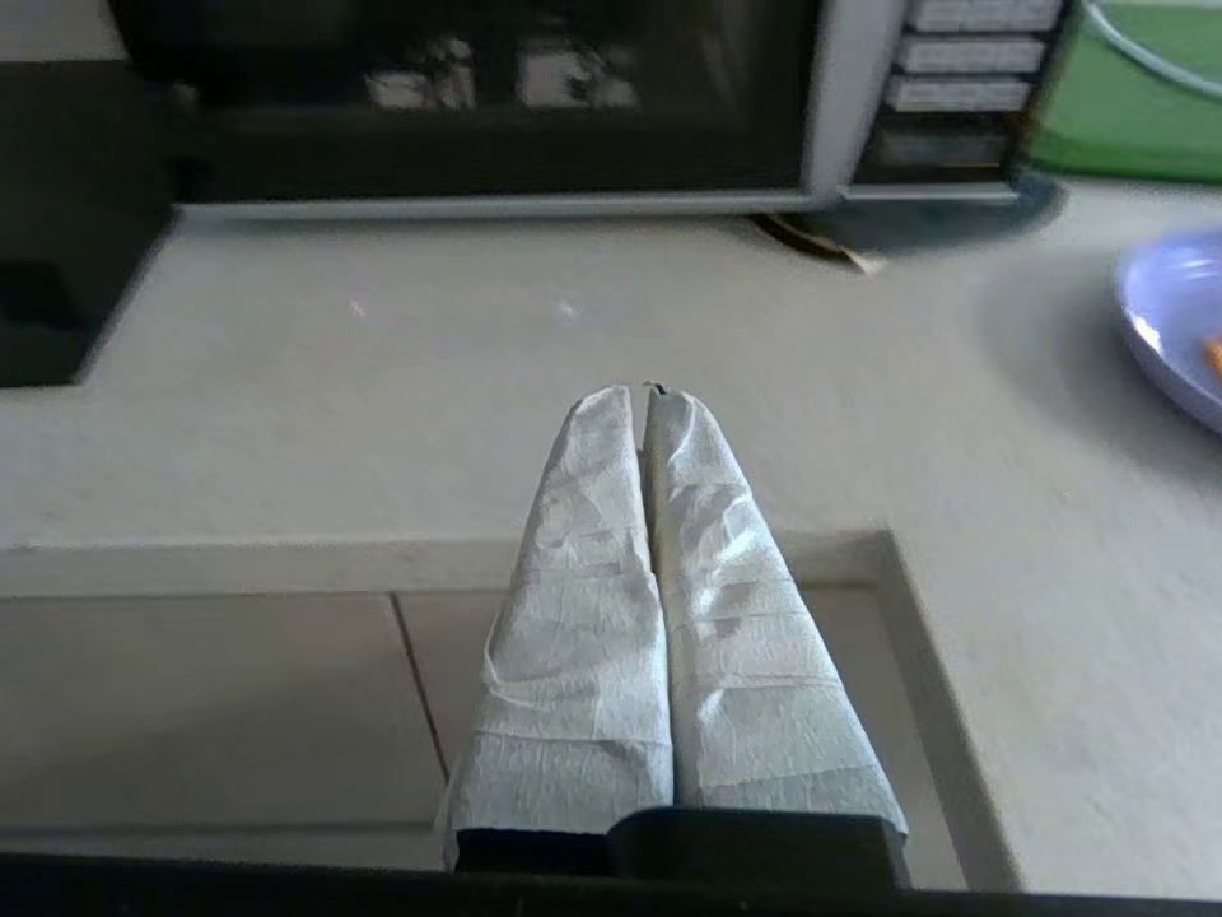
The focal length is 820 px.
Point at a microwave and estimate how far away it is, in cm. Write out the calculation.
Position in the image: (355, 106)
Endpoints: (159, 108), (1034, 108)
Apparent size = 1034 - 159 = 875 px
True size ~ 48.2 cm
Depth = focal length * true size / apparent size = 820 * 48.2 / 875 = 45.2 cm
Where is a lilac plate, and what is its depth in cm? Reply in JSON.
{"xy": [1209, 284], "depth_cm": 43.7}
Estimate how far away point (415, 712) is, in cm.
46.1
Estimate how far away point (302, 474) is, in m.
0.373
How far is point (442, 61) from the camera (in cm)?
43.5
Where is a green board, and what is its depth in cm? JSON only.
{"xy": [1130, 125], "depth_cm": 55.3}
